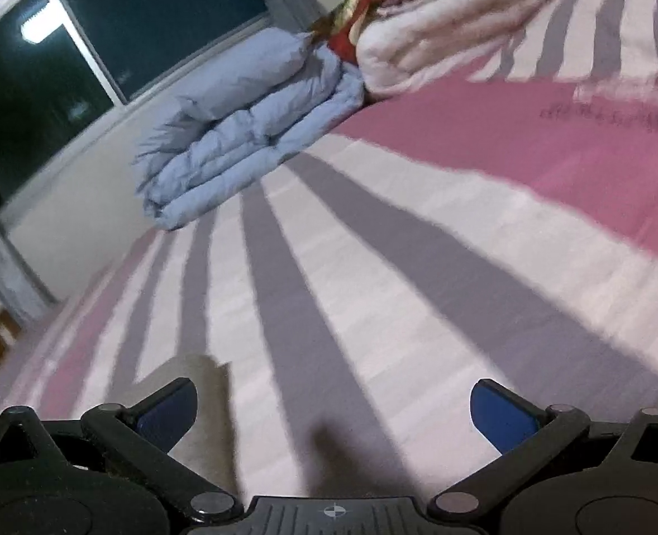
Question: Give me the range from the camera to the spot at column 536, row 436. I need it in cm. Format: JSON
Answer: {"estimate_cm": 7.2}

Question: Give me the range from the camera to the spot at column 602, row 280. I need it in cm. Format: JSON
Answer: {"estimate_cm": 17.2}

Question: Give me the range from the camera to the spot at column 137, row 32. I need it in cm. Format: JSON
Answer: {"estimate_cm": 145.3}

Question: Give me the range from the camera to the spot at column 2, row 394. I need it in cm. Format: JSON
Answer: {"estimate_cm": 72.0}

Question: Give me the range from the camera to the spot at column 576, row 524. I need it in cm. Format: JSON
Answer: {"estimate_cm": 4.4}

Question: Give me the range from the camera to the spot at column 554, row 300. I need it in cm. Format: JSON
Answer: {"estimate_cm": 18.1}

